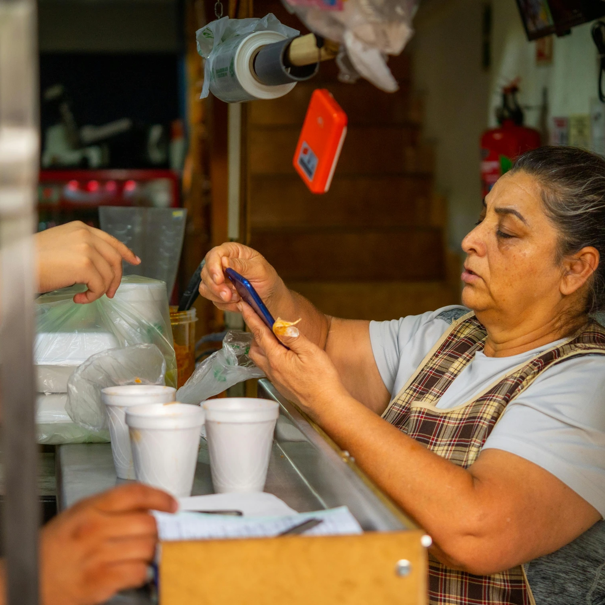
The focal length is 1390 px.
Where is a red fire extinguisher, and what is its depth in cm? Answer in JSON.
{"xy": [505, 140], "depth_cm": 306.7}
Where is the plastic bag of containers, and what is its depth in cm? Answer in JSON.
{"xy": [90, 339], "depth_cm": 200.2}
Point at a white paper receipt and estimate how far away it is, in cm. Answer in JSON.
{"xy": [249, 525], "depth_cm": 140.1}
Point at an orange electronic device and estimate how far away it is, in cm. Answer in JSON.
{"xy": [320, 141], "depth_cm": 187.0}
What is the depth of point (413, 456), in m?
1.649
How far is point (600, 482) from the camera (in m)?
1.702
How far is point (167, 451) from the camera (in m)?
1.532
